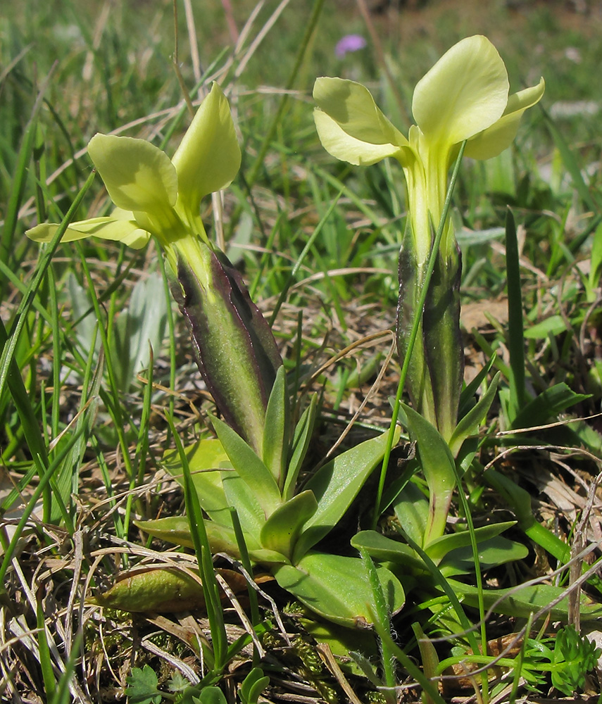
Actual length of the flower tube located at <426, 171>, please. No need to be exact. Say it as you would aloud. five centimetres
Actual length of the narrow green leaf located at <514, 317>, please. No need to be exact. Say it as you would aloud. three centimetres
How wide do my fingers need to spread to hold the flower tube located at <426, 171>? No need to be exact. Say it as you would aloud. two centimetres
